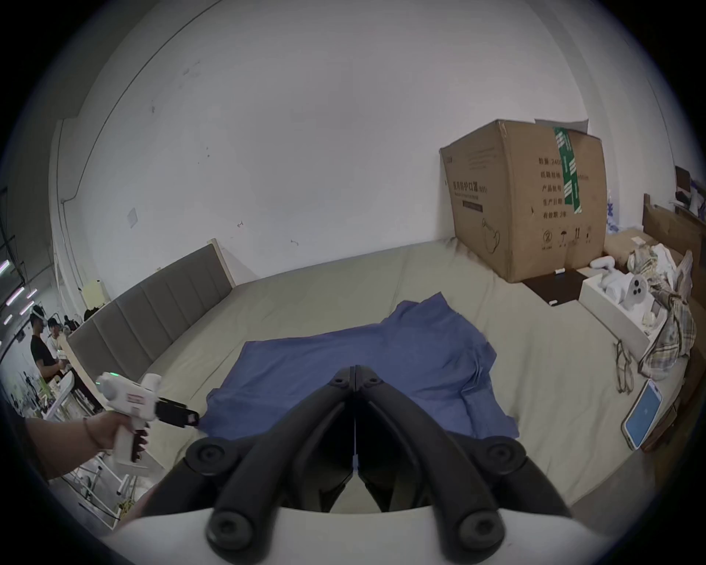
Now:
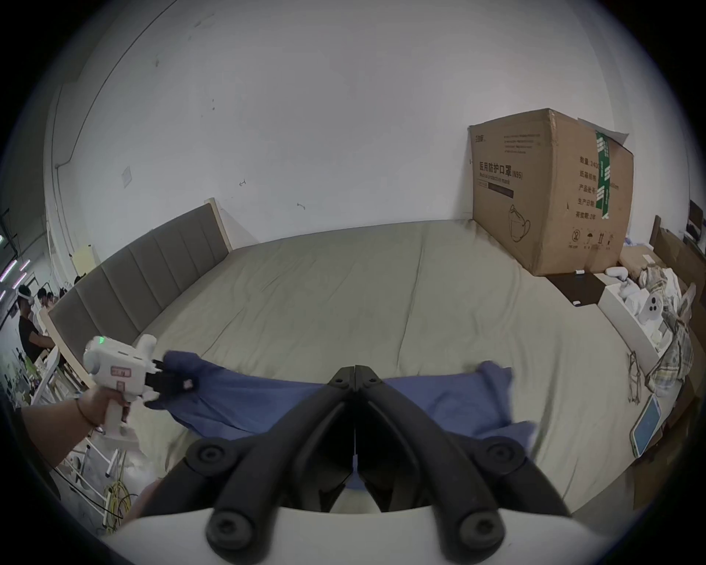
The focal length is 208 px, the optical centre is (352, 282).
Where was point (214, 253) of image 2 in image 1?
[219, 290]
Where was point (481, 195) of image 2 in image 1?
[459, 213]
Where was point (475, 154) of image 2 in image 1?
[448, 175]
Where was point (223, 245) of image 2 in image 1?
[226, 282]
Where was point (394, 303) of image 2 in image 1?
[371, 324]
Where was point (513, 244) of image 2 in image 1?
[489, 256]
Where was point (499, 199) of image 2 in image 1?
[472, 214]
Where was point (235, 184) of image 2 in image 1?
[234, 225]
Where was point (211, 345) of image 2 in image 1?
[215, 370]
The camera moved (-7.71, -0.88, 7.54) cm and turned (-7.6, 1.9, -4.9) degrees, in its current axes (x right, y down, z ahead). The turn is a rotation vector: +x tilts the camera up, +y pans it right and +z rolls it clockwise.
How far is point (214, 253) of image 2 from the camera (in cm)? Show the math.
In image 1: (219, 290)
Lens distortion: too large to triangulate
Estimated depth ≈ 108.9 cm
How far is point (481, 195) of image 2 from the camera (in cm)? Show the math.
In image 1: (459, 213)
Lens distortion: too large to triangulate
Estimated depth ≈ 81.9 cm
